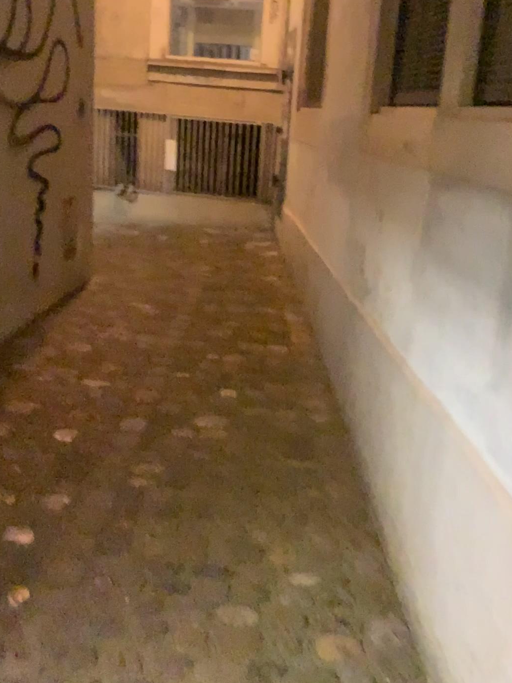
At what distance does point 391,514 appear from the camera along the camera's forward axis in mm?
2043

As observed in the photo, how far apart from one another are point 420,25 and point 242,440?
4.62 ft

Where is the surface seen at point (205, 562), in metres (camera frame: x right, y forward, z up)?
(-0.12, 2.01, -0.55)

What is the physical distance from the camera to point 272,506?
2254 mm

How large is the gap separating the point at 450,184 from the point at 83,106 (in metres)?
2.53

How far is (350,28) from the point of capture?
2980mm

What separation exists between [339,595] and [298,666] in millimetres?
245

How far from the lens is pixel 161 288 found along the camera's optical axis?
13.6ft

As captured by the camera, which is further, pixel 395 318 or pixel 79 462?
pixel 79 462

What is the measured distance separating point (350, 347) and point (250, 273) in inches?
74.3

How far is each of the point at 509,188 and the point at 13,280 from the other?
2.30m

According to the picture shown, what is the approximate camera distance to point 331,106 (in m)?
3.26

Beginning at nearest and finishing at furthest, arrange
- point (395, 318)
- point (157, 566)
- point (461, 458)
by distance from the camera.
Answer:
point (461, 458) → point (157, 566) → point (395, 318)

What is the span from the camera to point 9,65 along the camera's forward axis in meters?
2.93

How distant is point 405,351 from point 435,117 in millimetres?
594

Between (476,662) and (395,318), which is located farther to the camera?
(395,318)

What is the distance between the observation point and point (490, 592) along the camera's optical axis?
1356 mm

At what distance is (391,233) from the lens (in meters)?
2.26

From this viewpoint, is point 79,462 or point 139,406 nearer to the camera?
point 79,462

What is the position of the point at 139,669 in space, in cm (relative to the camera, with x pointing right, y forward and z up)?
(-24, 167, -67)

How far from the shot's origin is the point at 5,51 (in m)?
2.89

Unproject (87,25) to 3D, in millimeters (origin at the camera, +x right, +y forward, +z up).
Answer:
(-796, 3655, 1489)

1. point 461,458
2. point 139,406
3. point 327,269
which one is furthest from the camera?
point 327,269
